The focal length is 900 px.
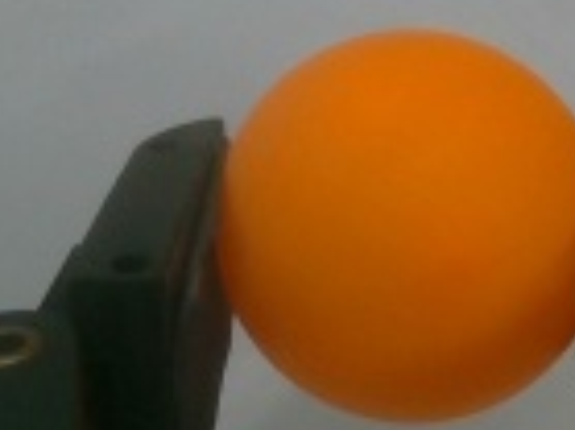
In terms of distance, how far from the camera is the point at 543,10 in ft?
0.711

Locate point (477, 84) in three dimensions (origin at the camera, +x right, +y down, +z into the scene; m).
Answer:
(0.016, -0.011, 0.074)

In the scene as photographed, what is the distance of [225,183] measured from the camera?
8.7 cm

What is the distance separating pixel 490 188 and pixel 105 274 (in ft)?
0.102

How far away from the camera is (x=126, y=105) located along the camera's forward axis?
18.7 centimetres

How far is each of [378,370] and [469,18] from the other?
0.153m

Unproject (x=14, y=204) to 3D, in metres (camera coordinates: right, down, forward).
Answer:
(-0.052, -0.002, 0.174)

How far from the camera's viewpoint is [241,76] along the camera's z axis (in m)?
0.195

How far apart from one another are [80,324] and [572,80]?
0.540 feet

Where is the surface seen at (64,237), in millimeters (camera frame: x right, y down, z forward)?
(-42, 4, 173)

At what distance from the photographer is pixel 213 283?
87 millimetres

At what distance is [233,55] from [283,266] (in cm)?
12.8

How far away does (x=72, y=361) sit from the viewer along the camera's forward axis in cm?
6.8

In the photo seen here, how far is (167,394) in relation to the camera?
0.075 metres

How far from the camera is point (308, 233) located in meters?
0.072

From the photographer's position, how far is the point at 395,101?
0.231 feet

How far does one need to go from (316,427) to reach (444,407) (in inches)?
3.53
